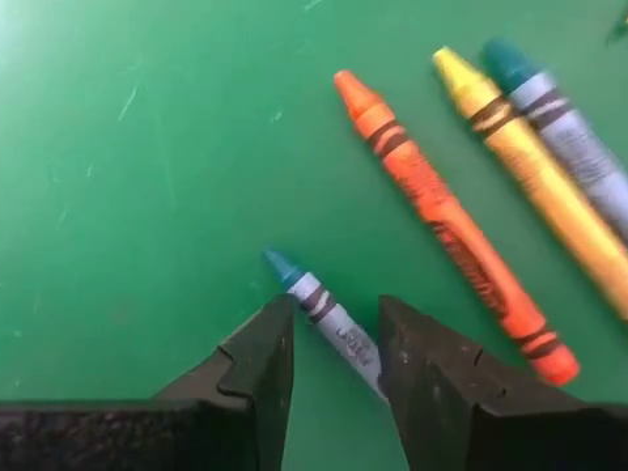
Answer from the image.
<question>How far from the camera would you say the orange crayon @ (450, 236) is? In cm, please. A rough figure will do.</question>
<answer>10 centimetres</answer>
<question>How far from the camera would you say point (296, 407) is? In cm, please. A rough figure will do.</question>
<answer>12 centimetres</answer>
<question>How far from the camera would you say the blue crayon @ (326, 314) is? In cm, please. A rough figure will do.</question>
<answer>11 centimetres</answer>
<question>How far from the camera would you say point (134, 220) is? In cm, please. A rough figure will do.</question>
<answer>12 centimetres</answer>
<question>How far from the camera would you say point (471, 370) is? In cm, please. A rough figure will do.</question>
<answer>7 centimetres</answer>
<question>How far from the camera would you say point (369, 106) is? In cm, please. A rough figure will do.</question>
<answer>11 centimetres</answer>
